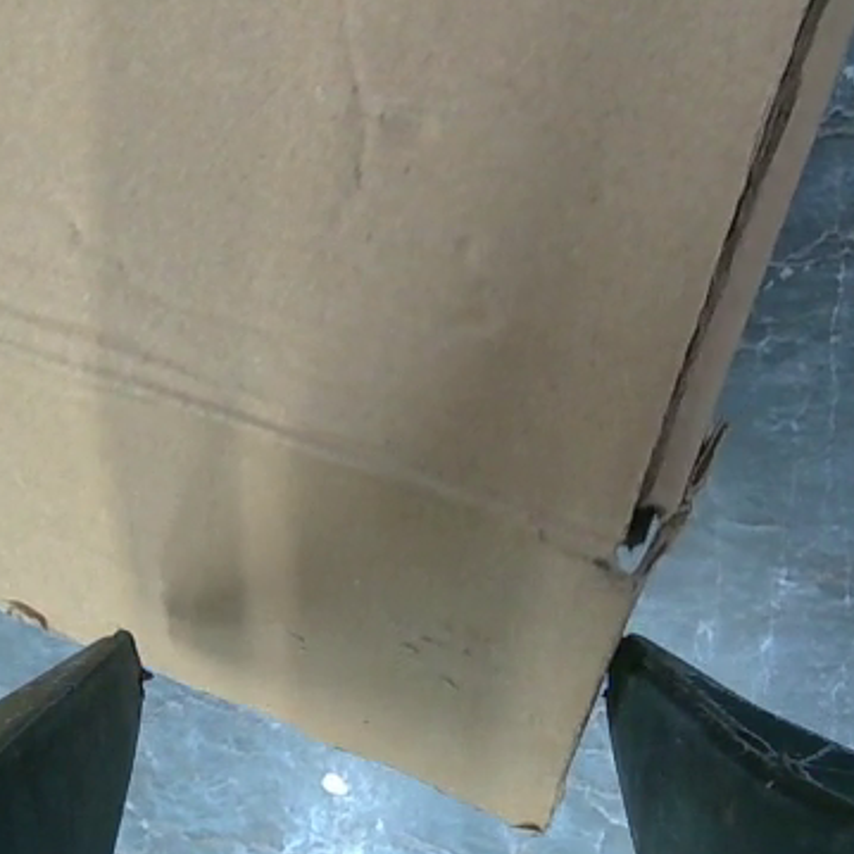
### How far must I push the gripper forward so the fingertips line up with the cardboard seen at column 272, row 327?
~0.7 in

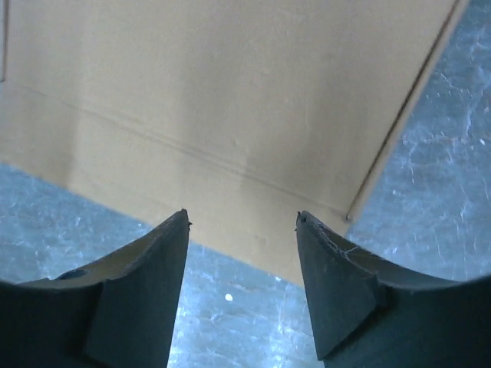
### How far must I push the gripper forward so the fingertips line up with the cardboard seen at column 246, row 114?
~2.1 in

